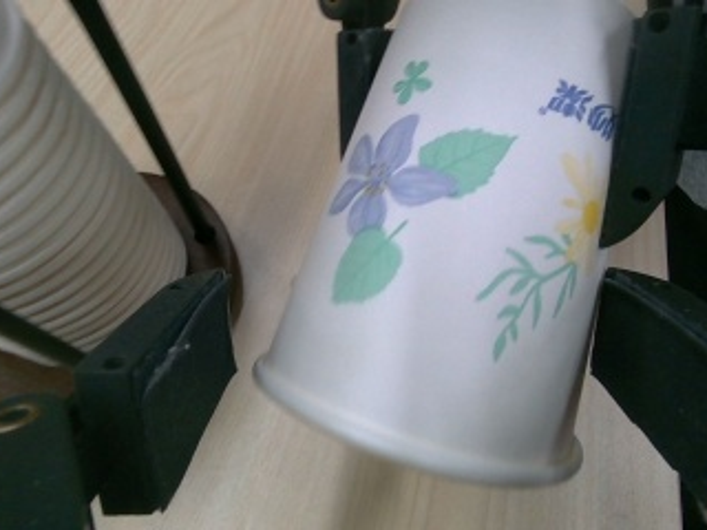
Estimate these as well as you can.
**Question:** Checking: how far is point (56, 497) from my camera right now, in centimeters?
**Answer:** about 5.0 cm

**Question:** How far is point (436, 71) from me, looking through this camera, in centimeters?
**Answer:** about 8.2 cm

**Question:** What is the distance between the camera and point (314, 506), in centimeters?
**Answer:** about 15.9 cm

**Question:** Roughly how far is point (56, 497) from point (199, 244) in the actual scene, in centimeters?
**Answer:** about 15.2 cm

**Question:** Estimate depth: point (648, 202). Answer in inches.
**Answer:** about 3.2 in

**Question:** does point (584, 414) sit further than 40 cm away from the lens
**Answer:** no

